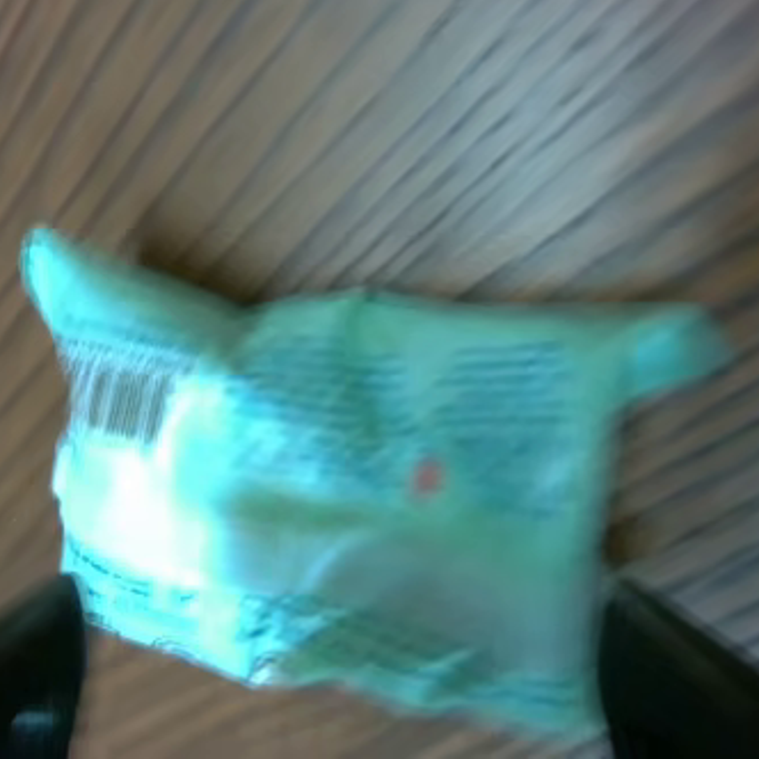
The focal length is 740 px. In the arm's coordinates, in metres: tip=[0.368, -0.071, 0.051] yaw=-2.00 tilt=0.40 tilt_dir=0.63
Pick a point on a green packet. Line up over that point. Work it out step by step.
Green packet: pixel (337, 449)
Going straight down, the gripper lands at: (407, 508)
Gap right in the picture ≈ -0.011 m
Gap up in the picture ≈ 0.010 m
Picture right, in the arm's axes = (cos(yaw), sin(yaw)) = (cos(-2.00), sin(-2.00)) = (-0.416, -0.909)
Picture up, in the arm's axes = (-sin(yaw), cos(yaw)) = (0.909, -0.416)
Move = gap right × picture right + gap up × picture up = -0.011 × (-0.416, -0.909) + 0.010 × (0.909, -0.416) = (0.014, 0.006) m
Goal = tip + move = (0.368, -0.071) + (0.014, 0.006) = (0.382, -0.065) m
Length of the move = √(0.014² + 0.006²) = 0.015 m
Lined up before the move (within 0.02 m)? 0.015 < 0.02, so yes
